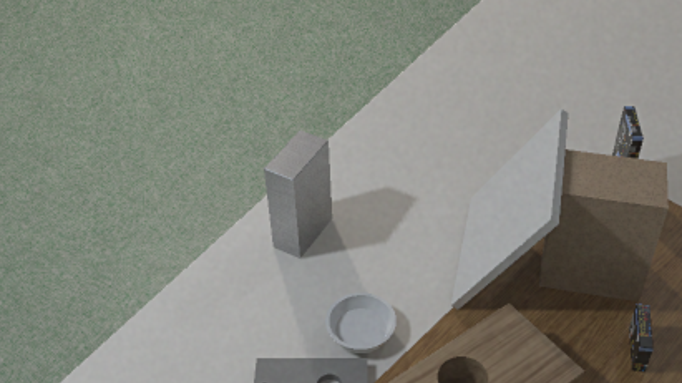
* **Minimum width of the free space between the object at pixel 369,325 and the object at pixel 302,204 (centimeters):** 8.5 centimetres
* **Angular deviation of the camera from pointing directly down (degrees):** 46°
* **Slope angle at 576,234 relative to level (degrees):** 90°
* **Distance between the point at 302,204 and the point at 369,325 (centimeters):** 14.6 centimetres
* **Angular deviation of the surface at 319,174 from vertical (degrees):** 0°
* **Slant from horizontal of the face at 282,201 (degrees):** 90°
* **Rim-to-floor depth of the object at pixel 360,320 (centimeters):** 1.5 centimetres
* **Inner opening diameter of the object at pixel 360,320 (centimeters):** 6.5 centimetres
